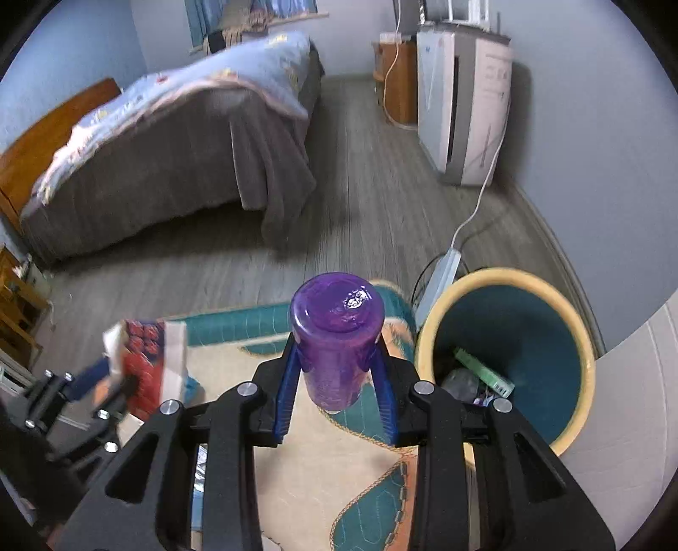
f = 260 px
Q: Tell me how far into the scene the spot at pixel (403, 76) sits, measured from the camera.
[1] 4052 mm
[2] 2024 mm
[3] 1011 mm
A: 3
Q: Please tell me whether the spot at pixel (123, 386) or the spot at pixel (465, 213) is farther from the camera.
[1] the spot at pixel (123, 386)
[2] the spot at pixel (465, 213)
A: 2
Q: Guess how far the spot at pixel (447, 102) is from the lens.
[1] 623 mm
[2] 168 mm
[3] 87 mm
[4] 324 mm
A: 1
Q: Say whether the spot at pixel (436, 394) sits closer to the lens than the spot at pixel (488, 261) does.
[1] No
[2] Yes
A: 2
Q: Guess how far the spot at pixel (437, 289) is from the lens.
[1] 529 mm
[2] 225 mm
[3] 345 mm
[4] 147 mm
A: 1
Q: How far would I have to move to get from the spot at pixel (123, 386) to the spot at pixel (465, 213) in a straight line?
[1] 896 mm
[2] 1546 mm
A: 1
